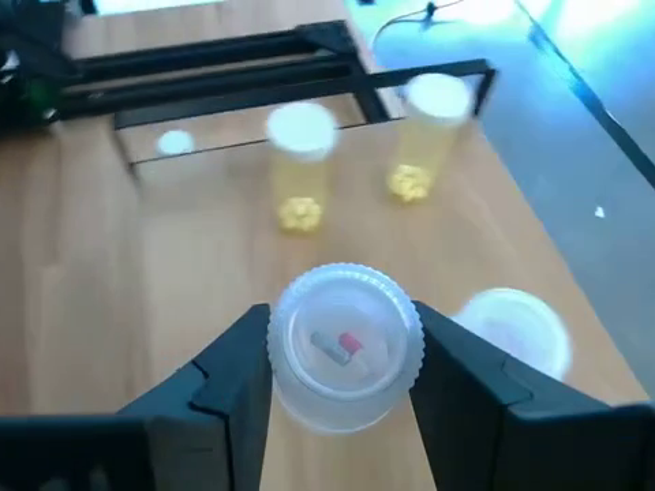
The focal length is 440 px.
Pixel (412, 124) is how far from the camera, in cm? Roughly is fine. 19 centimetres
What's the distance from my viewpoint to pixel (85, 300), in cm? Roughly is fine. 34 centimetres
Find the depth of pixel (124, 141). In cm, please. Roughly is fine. 43 centimetres
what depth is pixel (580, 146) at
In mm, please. 1681 millimetres
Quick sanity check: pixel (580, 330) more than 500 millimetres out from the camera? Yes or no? No
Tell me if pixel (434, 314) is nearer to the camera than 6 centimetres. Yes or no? No
